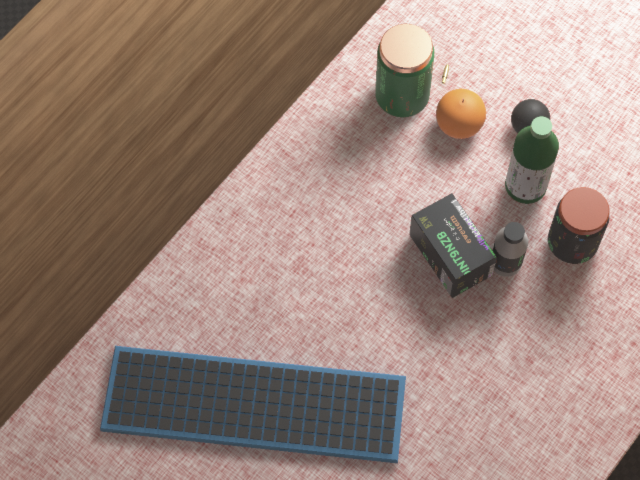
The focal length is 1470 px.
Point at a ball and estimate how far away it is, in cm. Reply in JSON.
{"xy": [528, 113], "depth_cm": 227.8}
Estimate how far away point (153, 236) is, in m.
2.864
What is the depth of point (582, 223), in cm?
213.6
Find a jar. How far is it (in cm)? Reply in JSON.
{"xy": [578, 225], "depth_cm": 213.5}
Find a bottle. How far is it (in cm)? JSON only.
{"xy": [510, 249], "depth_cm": 215.2}
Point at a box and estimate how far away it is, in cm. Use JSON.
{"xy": [452, 245], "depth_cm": 217.3}
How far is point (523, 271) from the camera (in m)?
2.235
